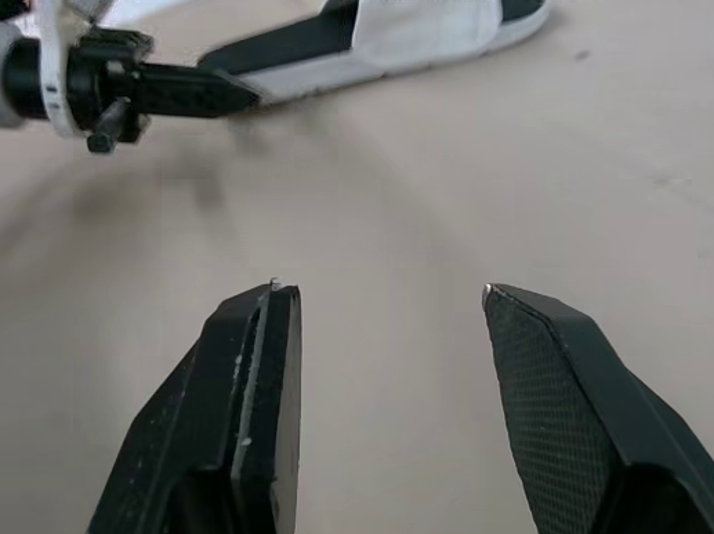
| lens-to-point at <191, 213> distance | 32.2 centimetres |
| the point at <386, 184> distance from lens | 31.4 centimetres |
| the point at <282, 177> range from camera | 33.4 centimetres |
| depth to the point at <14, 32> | 30.6 centimetres |
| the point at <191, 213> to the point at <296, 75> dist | 13.7 centimetres |
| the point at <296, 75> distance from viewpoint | 38.7 centimetres |
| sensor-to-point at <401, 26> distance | 38.7 centimetres |
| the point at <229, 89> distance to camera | 32.8 centimetres |
